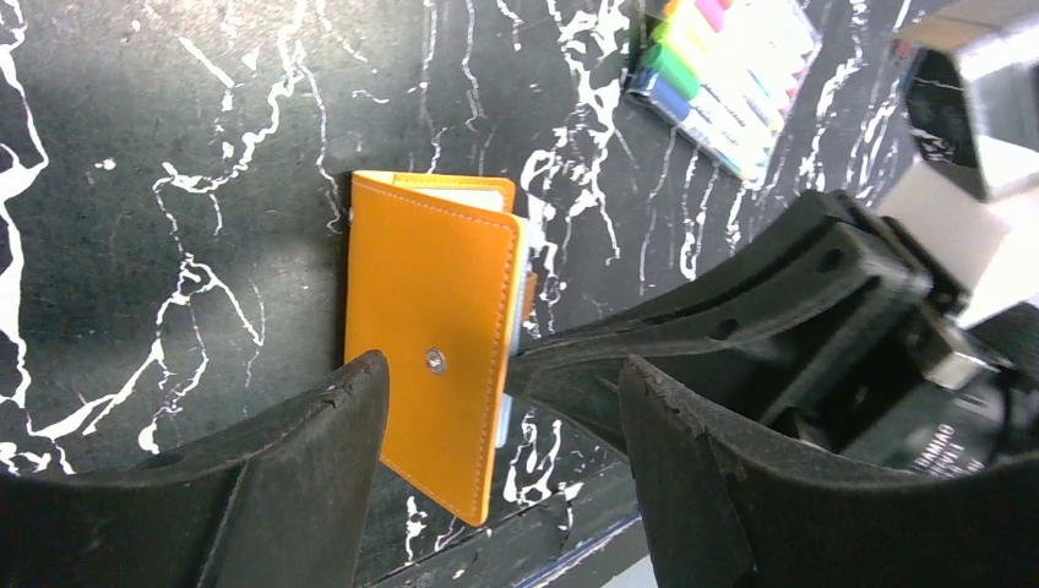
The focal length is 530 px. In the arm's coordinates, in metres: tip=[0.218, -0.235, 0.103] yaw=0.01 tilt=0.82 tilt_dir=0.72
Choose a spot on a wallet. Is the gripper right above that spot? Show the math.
Wallet: pixel (438, 278)
Spot straight below the gripper: (438, 323)
Error right in the picture ~ 0.003 m
Error up in the picture ~ 0.014 m
Picture right, in the arm's axes = (cos(yaw), sin(yaw)) = (cos(0.01), sin(0.01)) = (1.000, 0.010)
Picture up, in the arm's axes = (-sin(yaw), cos(yaw)) = (-0.010, 1.000)
Move = error right * picture right + error up * picture up = 0.003 * (1.000, 0.010) + 0.014 * (-0.010, 1.000) = (0.003, 0.014) m
Target = tip + move = (0.218, -0.235) + (0.003, 0.014) = (0.221, -0.221) m
Distance to move = sqrt(0.003**2 + 0.014**2) = 0.014 m
Lined up (within 0.02 m)? 0.014 < 0.02, so yes
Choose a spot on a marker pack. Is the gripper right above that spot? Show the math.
Marker pack: pixel (730, 52)
Spot straight below the gripper: (438, 323)
Error right in the picture ~ 0.211 m
Error up in the picture ~ 0.090 m
Picture right, in the arm's axes = (cos(yaw), sin(yaw)) = (cos(0.01), sin(0.01)) = (1.000, 0.010)
Picture up, in the arm's axes = (-sin(yaw), cos(yaw)) = (-0.010, 1.000)
Move = error right * picture right + error up * picture up = 0.211 * (1.000, 0.010) + 0.090 * (-0.010, 1.000) = (0.210, 0.092) m
Target = tip + move = (0.218, -0.235) + (0.210, 0.092) = (0.428, -0.143) m
Distance to move = sqrt(0.210**2 + 0.092**2) = 0.229 m
Lined up (within 0.02 m)? 0.229 >= 0.02, so no
